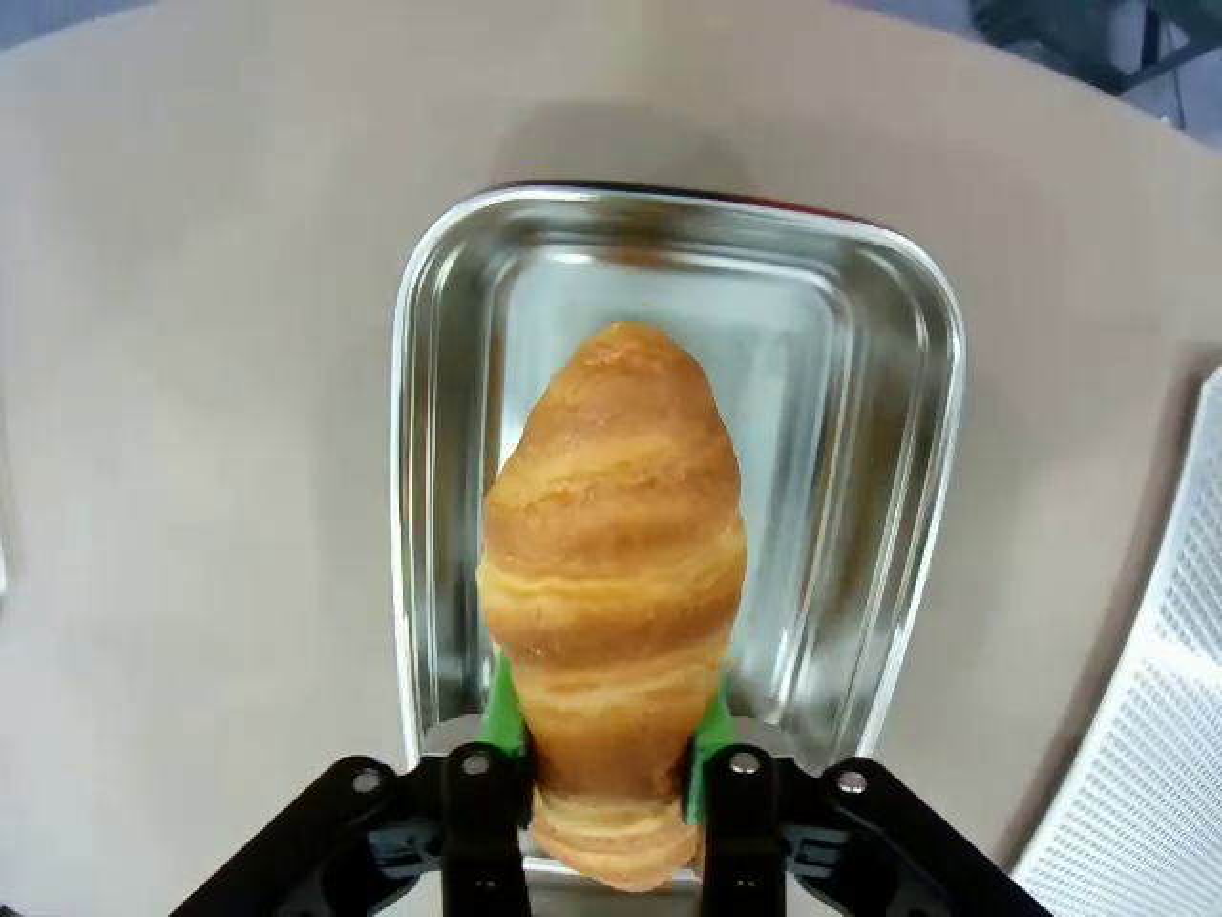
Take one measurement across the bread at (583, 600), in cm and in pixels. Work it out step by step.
Physical size ~ 4.4 cm
Edge pixels: (479, 588), (732, 618)
Size in pixels = sqrt((732 - 479)**2 + (618 - 588)**2) = 255 px
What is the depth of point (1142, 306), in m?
0.186
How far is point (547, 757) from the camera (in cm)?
11.4
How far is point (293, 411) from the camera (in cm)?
20.3
